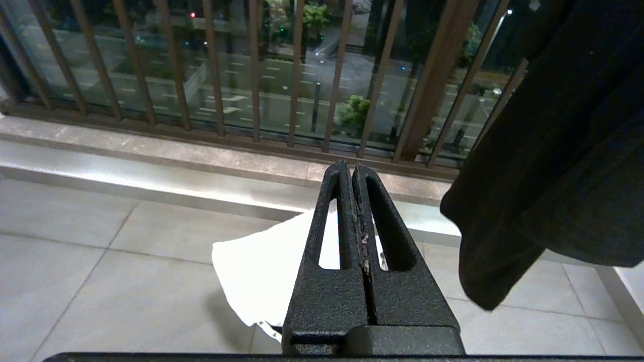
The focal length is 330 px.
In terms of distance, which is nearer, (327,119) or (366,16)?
(366,16)

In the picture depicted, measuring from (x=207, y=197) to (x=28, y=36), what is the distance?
0.758 m

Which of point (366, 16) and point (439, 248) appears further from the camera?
point (439, 248)

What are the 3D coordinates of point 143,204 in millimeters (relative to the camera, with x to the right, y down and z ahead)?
(-742, 92, 1323)

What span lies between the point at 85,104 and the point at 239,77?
60.1cm

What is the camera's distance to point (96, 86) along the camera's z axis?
3.687 feet

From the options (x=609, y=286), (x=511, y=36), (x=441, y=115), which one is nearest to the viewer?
(x=511, y=36)

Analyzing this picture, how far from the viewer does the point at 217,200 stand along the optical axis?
51.08 inches

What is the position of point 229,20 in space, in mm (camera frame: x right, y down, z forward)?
(-271, -456, 918)

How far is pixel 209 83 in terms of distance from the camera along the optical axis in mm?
1072

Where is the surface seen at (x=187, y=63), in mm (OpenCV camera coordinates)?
(-437, -375, 1028)

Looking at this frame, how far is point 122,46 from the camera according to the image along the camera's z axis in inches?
39.62

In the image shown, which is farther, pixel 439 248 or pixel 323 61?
pixel 439 248

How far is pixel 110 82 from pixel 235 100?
418 mm

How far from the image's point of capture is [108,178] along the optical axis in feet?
4.221

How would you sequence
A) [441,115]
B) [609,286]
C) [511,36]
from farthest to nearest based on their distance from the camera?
[609,286]
[441,115]
[511,36]

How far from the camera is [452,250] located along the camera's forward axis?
4.367 ft

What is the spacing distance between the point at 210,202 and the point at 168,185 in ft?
0.563

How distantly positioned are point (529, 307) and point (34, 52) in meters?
1.929

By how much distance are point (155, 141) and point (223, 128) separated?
10.42 inches

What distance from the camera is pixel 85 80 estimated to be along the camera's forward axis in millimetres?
1112

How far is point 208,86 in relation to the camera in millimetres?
1081

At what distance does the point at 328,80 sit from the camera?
101.5cm
